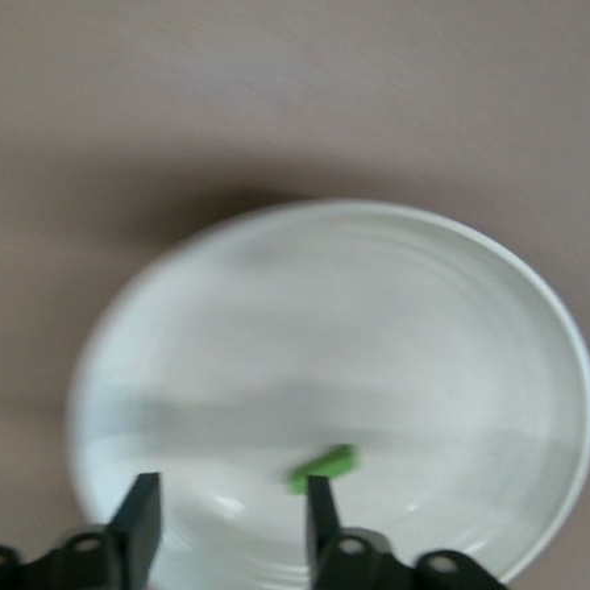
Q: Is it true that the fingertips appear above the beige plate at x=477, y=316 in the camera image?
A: No.
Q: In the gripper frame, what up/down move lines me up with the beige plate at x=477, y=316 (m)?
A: It's 0.056m up.
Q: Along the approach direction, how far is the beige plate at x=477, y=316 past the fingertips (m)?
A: I'd say 0.040m.
